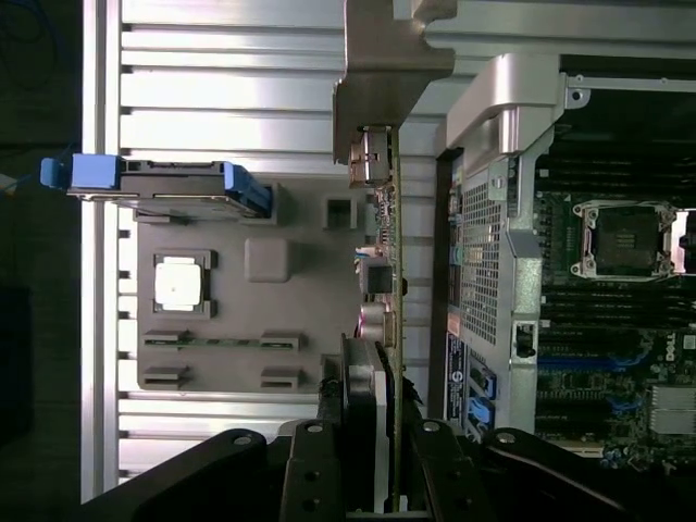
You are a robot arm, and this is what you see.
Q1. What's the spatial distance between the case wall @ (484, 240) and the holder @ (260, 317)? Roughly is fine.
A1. around 22cm

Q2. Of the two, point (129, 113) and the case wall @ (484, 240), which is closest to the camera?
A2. the case wall @ (484, 240)

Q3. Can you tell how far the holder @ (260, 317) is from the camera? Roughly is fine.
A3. around 41cm

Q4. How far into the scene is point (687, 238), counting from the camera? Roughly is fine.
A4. around 40cm

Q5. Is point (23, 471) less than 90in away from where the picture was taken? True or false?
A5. true

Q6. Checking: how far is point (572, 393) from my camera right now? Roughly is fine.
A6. around 40cm

